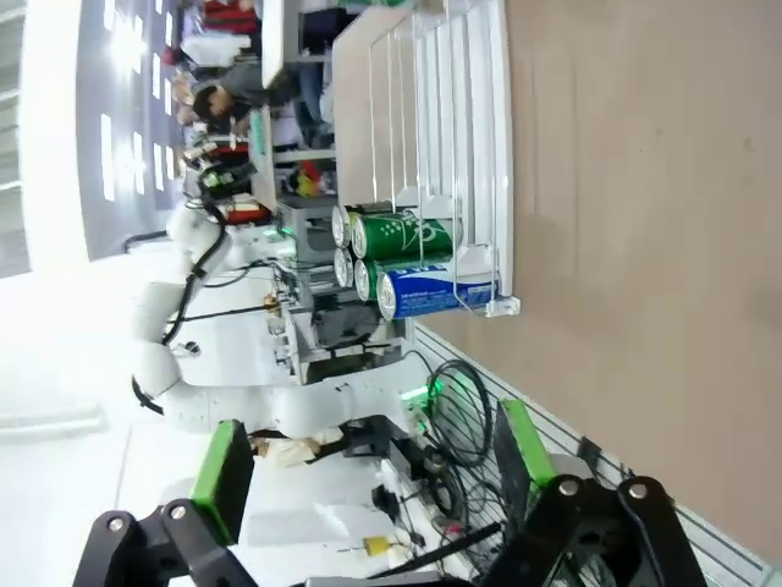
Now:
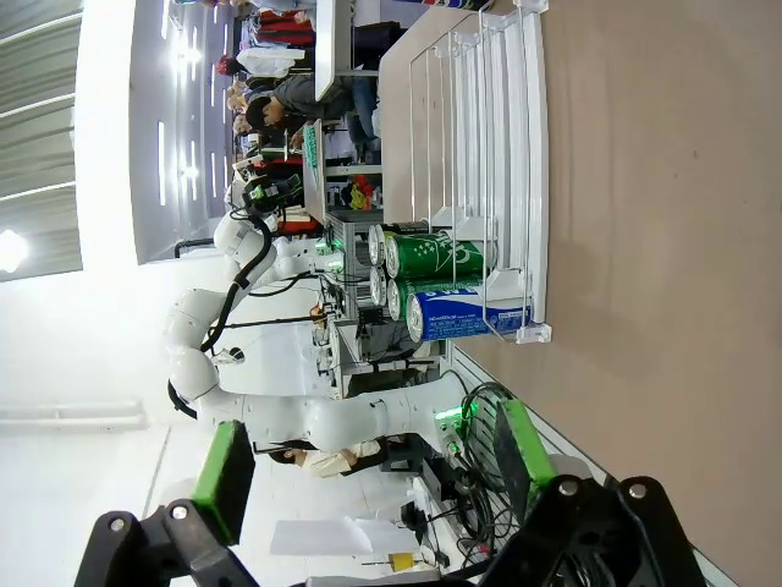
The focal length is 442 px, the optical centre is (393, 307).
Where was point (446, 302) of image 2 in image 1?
[417, 279]
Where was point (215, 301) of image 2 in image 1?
[174, 293]
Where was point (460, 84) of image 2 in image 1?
[419, 66]
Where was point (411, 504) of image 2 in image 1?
[381, 487]
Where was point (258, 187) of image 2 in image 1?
[213, 175]
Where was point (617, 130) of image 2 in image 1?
[583, 108]
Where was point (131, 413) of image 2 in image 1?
[91, 416]
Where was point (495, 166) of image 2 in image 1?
[457, 146]
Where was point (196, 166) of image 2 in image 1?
[142, 159]
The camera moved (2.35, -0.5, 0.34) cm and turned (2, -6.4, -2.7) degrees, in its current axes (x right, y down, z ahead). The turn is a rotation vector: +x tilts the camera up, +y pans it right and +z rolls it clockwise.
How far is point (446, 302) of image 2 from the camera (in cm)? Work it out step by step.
Match in image 1: (417, 279)
Lens distortion: small
Without the rotation = (417, 279) rotated by (-2, 6.4, 2.7) degrees = (468, 297)
Parallax in x = 468 - 446 = 22 px
Pixels from centre = 468 - 393 = 75 px
Depth = (focal length * move right - pixels from centre * move ahead) / parallax = (442 * 2.35 - 75 * 0.34) / 22 = (1038.7 - 25.5) / 22 = 1013.2 / 22 = 46.1 cm
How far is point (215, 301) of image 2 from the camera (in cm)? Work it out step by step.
Match in image 1: (174, 293)
Lens distortion: too large to triangulate
Depth: about 106.8 cm
